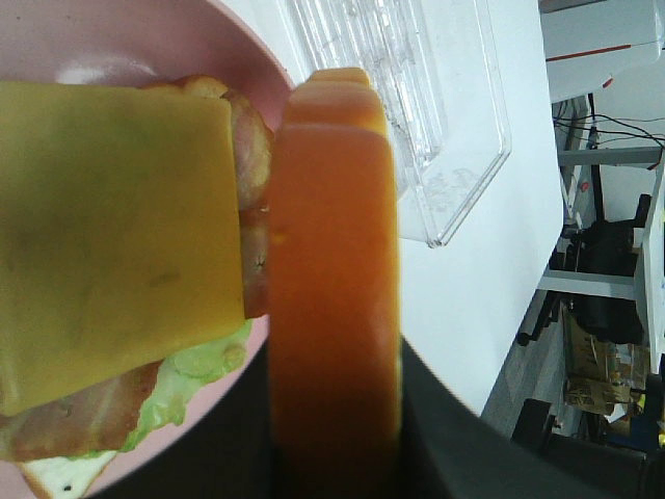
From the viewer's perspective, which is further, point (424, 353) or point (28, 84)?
point (424, 353)

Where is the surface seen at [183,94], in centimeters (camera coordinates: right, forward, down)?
(-5.3, 18.5, -4.8)

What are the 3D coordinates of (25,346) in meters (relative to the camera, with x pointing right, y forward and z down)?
(-0.083, 0.140, 0.033)

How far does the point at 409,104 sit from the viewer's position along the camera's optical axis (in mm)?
362

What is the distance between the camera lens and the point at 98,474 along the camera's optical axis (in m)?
0.166

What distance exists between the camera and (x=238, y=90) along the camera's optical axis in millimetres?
214

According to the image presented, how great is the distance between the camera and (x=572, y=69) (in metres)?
1.419

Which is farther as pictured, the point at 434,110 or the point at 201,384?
the point at 434,110

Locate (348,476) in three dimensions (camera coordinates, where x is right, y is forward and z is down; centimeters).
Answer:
(0.3, 7.3, 3.5)

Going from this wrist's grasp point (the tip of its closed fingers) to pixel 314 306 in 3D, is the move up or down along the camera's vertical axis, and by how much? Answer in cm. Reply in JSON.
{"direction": "up", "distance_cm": 2.1}

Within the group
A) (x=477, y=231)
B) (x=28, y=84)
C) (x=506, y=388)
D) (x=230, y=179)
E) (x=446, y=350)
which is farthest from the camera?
(x=506, y=388)

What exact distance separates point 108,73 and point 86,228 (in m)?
0.065

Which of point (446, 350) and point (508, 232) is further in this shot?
point (508, 232)

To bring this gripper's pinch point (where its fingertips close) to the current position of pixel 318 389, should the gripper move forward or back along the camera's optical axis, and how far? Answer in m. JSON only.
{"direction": "back", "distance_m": 0.049}

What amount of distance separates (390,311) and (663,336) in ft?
6.081

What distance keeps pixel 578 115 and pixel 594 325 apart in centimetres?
140.3

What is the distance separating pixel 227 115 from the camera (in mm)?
188

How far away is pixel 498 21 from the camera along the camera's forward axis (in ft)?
1.568

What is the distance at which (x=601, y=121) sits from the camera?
3350 mm

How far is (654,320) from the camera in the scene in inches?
59.91

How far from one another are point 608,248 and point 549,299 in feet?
1.342

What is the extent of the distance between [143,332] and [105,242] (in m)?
0.031

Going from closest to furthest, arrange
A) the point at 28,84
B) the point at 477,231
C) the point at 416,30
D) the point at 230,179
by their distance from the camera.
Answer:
the point at 28,84 < the point at 230,179 < the point at 416,30 < the point at 477,231

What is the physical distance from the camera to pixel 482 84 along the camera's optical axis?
363mm

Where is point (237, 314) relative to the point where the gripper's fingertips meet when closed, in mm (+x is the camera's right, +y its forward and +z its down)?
(-35, 70, 1)

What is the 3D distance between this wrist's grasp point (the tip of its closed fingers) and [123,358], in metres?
0.074
